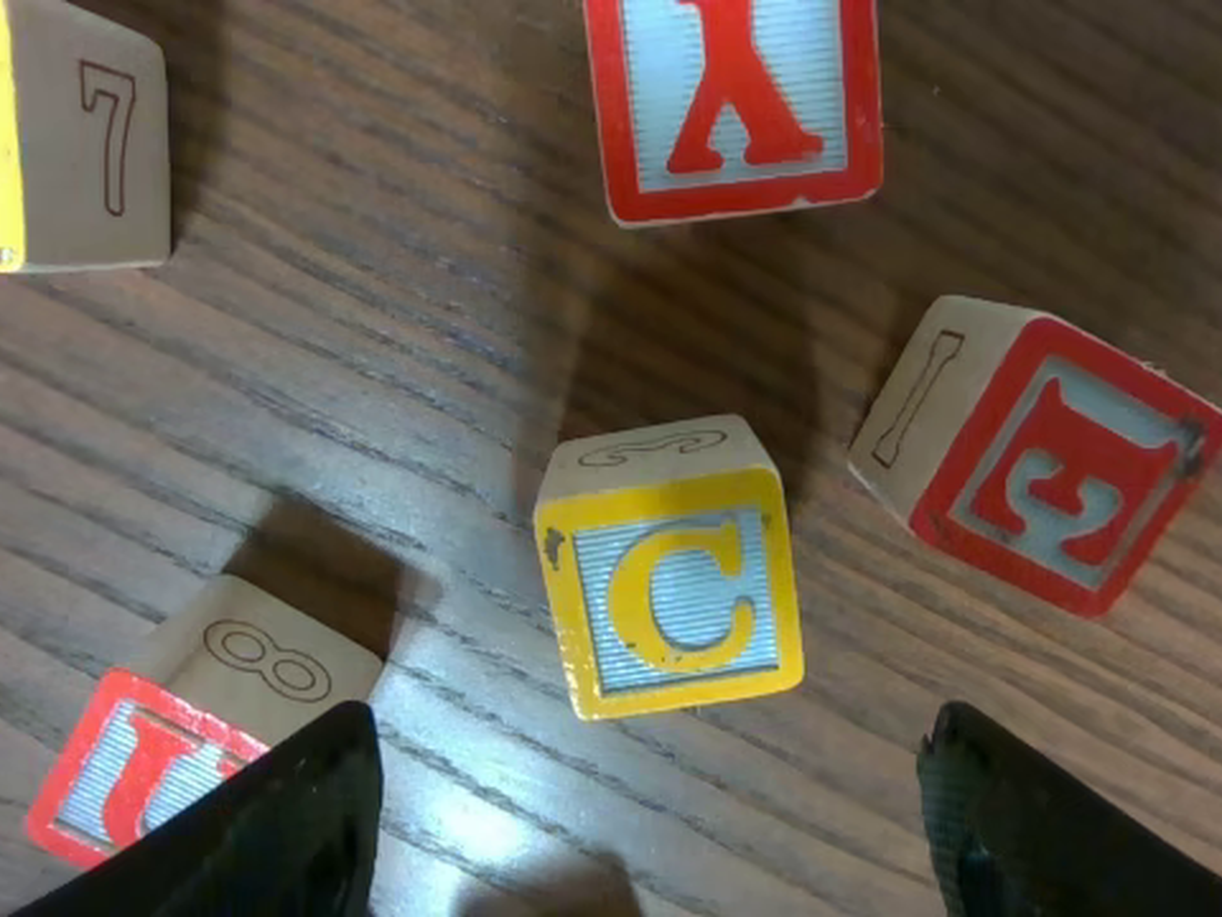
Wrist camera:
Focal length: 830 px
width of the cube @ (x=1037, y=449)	4 centimetres
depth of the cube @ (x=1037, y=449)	10 centimetres
